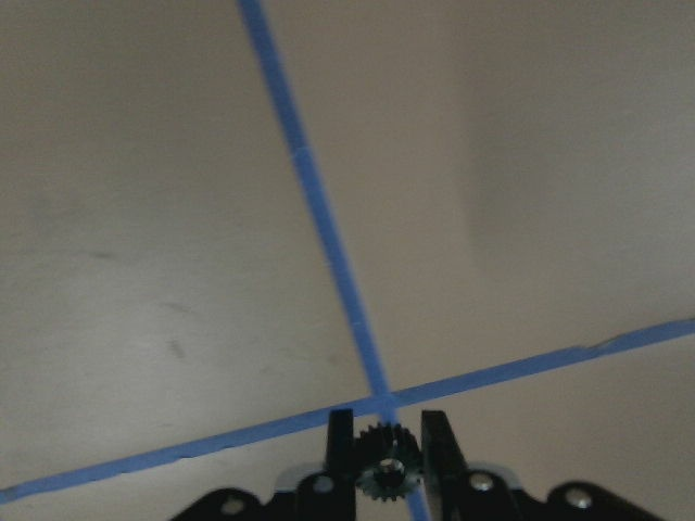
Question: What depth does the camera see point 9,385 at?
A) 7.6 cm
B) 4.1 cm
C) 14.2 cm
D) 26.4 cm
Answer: D) 26.4 cm

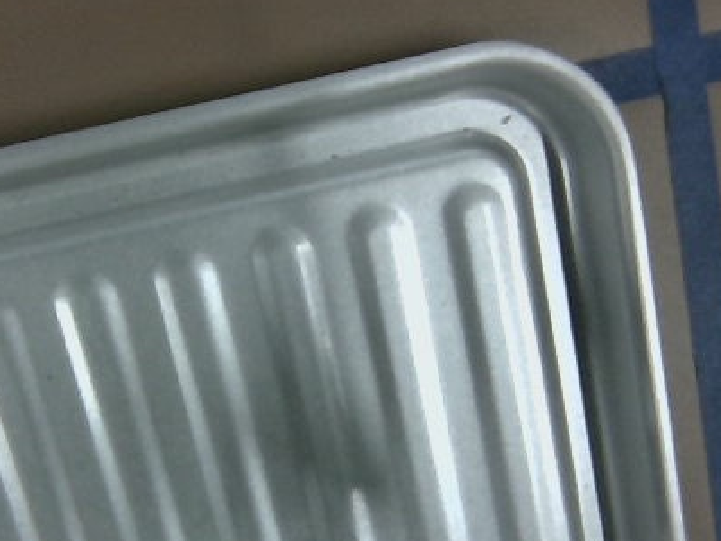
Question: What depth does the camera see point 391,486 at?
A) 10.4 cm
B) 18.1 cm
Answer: B) 18.1 cm

